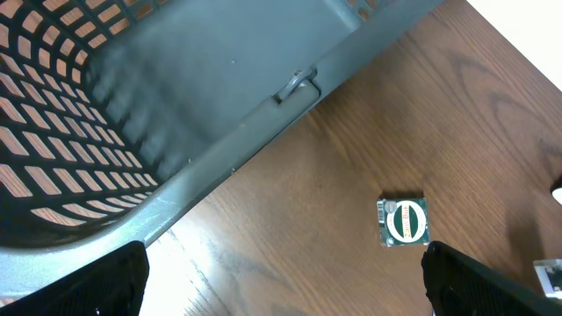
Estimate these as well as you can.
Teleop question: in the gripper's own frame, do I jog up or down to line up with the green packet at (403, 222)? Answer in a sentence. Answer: You'd move down.
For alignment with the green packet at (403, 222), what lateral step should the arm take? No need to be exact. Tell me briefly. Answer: 6 inches to the right.
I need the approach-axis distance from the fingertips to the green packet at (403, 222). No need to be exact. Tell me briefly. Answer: Roughly 9 inches.
